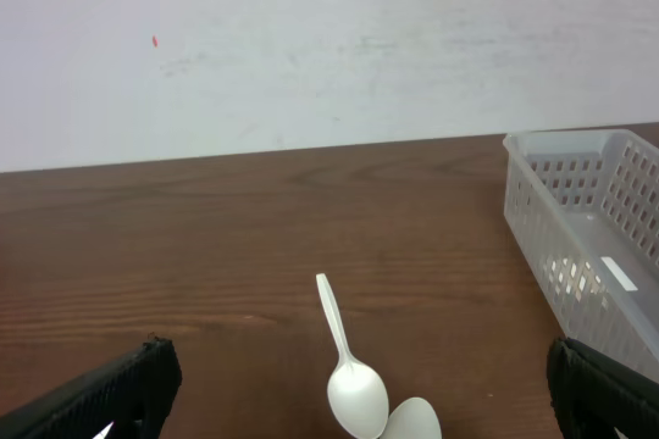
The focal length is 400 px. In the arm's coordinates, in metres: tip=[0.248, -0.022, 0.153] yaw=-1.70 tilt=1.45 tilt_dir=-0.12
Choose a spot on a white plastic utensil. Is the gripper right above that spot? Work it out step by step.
White plastic utensil: at (410, 418)
Going straight down, the gripper lands: below the image
Gap right in the image ~ 0.028 m
Gap up in the image ~ 0.077 m
Image right, in the arm's axes = (cos(yaw), sin(yaw)) = (cos(-1.70), sin(-1.70)) = (-0.129, -0.992)
Image up, in the arm's axes = (-sin(yaw), cos(yaw)) = (0.992, -0.129)
Move = gap right * image right + gap up * image up = 0.028 * (-0.129, -0.992) + 0.077 * (0.992, -0.129) = (0.073, -0.038) m
Target = tip + move = (0.248, -0.022) + (0.073, -0.038) = (0.321, -0.060) m
Distance to move = sqrt(0.073**2 + (-0.038)**2) = 0.082 m
Lined up (within 0.02 m)? 0.082 >= 0.02, so no
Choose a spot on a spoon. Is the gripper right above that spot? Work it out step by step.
Spoon: at (356, 388)
Going straight down, the gripper lands: below the image
Gap right in the image ~ -0.005 m
Gap up in the image ~ 0.094 m
Image right, in the arm's axes = (cos(yaw), sin(yaw)) = (cos(-1.70), sin(-1.70)) = (-0.129, -0.992)
Image up, in the arm's axes = (-sin(yaw), cos(yaw)) = (0.992, -0.129)
Move = gap right * image right + gap up * image up = -0.005 * (-0.129, -0.992) + 0.094 * (0.992, -0.129) = (0.094, -0.007) m
Target = tip + move = (0.248, -0.022) + (0.094, -0.007) = (0.342, -0.029) m
Distance to move = sqrt(0.094**2 + (-0.007)**2) = 0.094 m
Lined up (within 0.02 m)? 0.094 >= 0.02, so no
